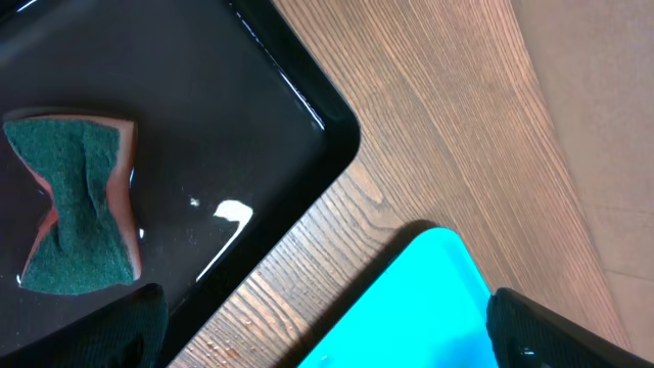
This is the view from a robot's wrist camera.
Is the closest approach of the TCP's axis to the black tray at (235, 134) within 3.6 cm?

no

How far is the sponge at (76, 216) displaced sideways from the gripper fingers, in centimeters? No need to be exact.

Relative to the jaws, the side-to-side position of the sponge at (76, 216) is 13 cm to the left.

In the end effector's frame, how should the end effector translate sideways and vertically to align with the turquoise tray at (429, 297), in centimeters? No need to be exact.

Aligning the claw with the turquoise tray at (429, 297) in the gripper's frame takes 11 cm to the right and 18 cm down.

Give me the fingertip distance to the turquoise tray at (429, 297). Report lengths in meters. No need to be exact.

Measured at the fingertips, my distance to the turquoise tray at (429, 297) is 0.28 m.

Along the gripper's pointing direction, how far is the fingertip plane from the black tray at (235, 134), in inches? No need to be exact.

The approach-axis offset between the TCP and the black tray at (235, 134) is 6 in.

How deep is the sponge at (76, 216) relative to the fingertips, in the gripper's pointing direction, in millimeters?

In the pointing direction, the distance still to close between the jaws and the sponge at (76, 216) is 70 mm.

